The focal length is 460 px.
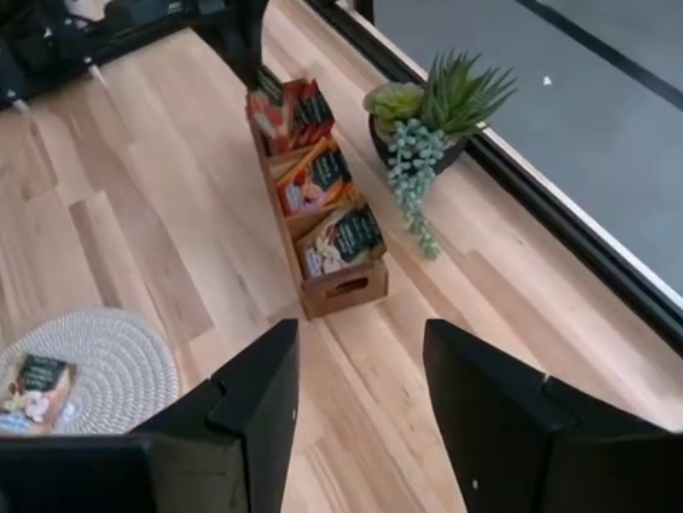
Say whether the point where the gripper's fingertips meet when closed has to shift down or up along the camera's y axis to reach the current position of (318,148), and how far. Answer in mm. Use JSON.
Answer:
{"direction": "up", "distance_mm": 124}

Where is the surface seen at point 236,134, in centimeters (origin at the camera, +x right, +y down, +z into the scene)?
(-12.5, -14.6, 54.6)

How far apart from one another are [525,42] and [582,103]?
0.39m

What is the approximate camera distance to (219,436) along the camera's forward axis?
5.6 cm

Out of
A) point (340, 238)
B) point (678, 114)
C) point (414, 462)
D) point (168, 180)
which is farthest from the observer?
point (678, 114)

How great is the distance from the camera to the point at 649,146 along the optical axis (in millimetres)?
1558

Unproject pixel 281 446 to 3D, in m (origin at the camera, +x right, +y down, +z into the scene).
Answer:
(-0.011, 0.034, 0.081)

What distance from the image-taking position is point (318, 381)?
1.296 feet

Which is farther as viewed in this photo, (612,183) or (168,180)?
(612,183)

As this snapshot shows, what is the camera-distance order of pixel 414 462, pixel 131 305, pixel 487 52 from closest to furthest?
pixel 414 462 < pixel 131 305 < pixel 487 52

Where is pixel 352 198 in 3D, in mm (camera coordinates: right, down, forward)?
(9, -53, 420)

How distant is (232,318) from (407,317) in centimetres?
16.2

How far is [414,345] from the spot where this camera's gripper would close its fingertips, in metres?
0.31

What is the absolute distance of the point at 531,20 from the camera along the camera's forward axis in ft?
6.37

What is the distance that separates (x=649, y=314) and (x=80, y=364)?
504mm

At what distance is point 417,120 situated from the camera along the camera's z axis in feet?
1.40

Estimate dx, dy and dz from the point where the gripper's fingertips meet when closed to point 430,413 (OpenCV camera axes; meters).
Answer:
(0.065, 0.109, 0.266)

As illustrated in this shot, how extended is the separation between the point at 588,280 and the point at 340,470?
275 millimetres

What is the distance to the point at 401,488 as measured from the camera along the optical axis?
1.149 feet

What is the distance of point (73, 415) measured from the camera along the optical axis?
0.39m

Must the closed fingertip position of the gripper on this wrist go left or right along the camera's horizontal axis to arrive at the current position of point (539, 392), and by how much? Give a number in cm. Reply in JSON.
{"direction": "right", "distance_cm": 2.3}

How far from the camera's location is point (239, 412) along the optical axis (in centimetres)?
6.2

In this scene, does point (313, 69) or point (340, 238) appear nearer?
point (340, 238)

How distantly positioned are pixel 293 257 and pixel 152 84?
37.0 cm

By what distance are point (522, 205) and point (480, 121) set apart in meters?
0.10

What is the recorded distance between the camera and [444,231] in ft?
1.50

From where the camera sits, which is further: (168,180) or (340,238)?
(168,180)
